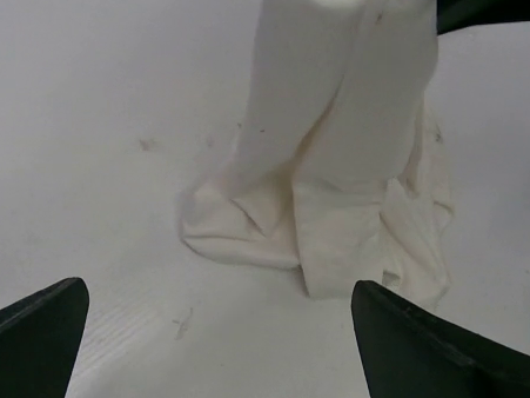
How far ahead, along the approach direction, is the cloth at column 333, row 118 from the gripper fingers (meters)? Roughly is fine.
The cloth at column 333, row 118 is 0.12 m ahead.
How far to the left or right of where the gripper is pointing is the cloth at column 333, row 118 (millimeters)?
55 mm right, roughly.
